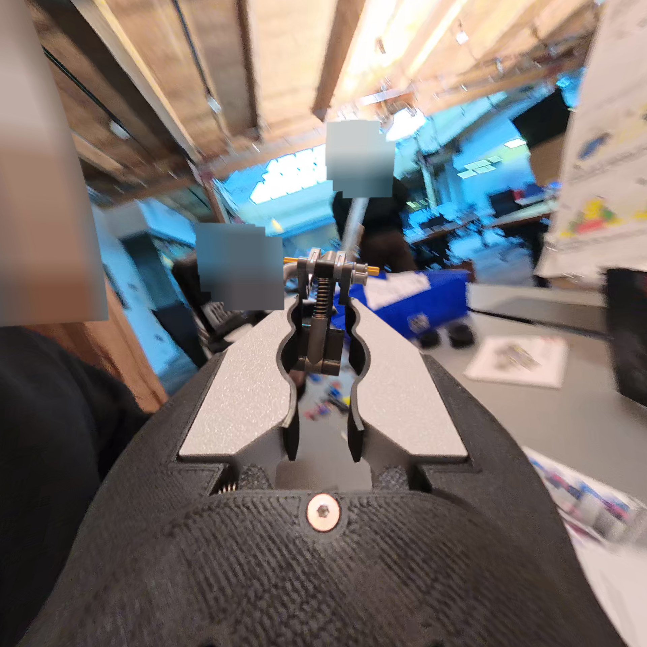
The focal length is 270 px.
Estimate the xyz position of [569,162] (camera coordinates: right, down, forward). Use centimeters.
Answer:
(36.6, -24.0, 40.5)

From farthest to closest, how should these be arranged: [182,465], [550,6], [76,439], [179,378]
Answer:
[550,6] > [179,378] > [76,439] > [182,465]

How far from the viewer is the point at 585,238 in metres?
0.37

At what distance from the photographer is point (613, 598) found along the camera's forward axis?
6.07 inches

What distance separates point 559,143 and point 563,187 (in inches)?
65.38

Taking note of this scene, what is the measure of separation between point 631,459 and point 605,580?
11.6 cm

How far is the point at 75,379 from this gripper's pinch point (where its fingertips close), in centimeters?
38.4

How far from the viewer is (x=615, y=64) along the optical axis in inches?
14.33

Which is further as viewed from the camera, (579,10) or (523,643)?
(579,10)

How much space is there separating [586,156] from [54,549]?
0.75 meters

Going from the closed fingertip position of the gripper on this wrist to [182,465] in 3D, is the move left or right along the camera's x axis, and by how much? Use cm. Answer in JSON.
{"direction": "left", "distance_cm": 3.2}

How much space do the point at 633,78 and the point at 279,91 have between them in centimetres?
500.7

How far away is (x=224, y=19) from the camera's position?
8.984 feet

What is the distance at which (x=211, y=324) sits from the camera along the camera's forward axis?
0.31m

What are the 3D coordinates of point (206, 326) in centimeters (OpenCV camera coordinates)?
(-13.3, 0.4, 31.0)

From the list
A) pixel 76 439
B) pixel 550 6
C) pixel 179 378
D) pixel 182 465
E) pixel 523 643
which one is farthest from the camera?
pixel 550 6

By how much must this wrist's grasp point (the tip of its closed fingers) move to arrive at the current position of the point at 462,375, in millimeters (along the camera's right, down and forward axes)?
(215, 95, 268)

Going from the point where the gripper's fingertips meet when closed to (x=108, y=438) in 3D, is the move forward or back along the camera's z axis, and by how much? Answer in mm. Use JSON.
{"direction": "forward", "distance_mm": 199}

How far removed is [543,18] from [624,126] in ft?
22.67

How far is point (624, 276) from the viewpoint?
0.24 m

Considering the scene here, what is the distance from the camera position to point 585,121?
390 mm

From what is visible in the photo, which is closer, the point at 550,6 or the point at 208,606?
the point at 208,606

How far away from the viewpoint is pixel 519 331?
490 mm

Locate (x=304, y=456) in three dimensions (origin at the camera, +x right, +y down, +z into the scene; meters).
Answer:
(-0.025, 0.176, 0.360)

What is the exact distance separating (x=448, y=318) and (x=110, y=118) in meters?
4.80

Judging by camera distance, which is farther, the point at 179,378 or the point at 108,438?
the point at 179,378

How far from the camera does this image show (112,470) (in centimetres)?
6.0
